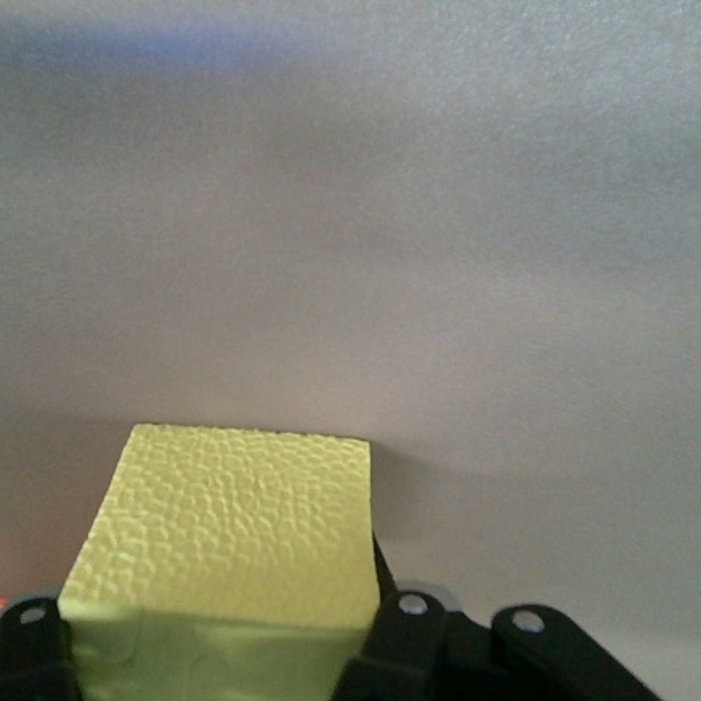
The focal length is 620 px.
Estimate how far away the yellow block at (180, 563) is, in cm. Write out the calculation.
Real span ≈ 5.5 cm
Endpoints: (76, 563), (372, 563)
Apparent span = 372 - 76 = 296 px
Depth = focal length · real span / apparent span = 620 · 5.5 / 296 = 11.5 cm
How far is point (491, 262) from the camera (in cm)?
13.8
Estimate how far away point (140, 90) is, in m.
0.13
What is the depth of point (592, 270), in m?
0.14
